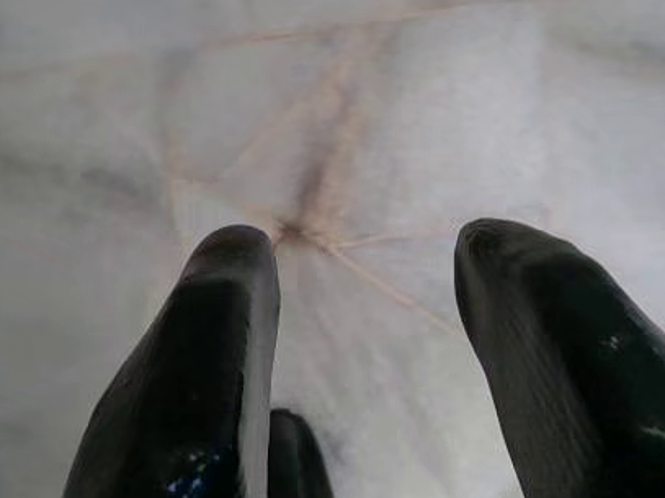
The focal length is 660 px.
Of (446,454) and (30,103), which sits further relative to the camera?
(30,103)

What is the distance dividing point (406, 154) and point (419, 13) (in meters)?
0.165

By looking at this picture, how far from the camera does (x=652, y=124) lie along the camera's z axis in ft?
2.288

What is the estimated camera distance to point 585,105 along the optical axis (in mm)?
699

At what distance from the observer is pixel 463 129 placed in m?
0.694

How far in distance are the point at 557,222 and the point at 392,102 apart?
0.211m

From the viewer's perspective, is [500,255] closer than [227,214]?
Yes

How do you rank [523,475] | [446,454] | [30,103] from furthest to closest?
[30,103] → [446,454] → [523,475]

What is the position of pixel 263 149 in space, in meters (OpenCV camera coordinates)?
(-0.075, -0.108, 0.697)

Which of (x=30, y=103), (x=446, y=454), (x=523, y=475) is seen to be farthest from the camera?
(x=30, y=103)

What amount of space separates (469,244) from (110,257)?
0.648 m

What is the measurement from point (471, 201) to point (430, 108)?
0.358 feet

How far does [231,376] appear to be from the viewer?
63mm

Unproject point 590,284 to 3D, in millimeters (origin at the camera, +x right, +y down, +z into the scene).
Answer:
(28, 4, 73)

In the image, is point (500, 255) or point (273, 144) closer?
point (500, 255)

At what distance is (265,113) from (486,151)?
0.238 meters

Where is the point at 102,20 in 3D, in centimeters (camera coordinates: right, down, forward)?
(-28.0, -27.8, 76.0)

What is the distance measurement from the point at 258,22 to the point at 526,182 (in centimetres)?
34.5

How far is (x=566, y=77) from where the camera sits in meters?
0.705

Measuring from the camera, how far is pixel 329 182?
0.689 meters

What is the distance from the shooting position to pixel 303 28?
0.721 m

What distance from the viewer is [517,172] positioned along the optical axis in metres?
0.687

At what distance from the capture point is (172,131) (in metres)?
0.711
